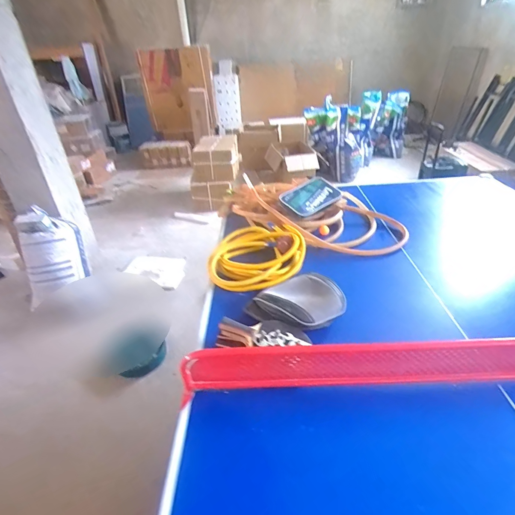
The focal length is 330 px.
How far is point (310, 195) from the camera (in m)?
1.537
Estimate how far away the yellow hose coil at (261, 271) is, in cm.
128.6
